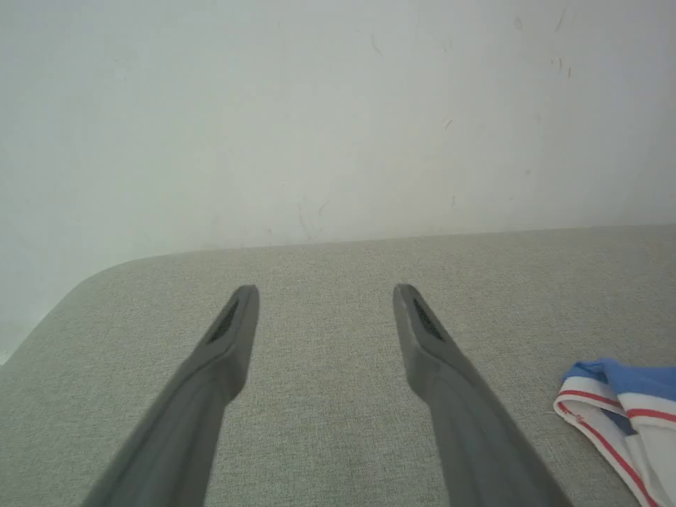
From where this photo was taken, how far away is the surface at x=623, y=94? The surface at x=623, y=94 sits about 53.4 centimeters away.
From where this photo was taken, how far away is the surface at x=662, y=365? The surface at x=662, y=365 sits about 24.5 centimeters away.
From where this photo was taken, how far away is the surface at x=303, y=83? The surface at x=303, y=83 sits about 49.4 centimeters away.
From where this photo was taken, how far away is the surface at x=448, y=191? The surface at x=448, y=191 sits about 59.9 centimeters away.
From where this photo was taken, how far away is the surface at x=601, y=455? The surface at x=601, y=455 sits about 19.7 centimeters away.
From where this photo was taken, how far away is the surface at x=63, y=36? The surface at x=63, y=36 sits about 44.3 centimeters away.
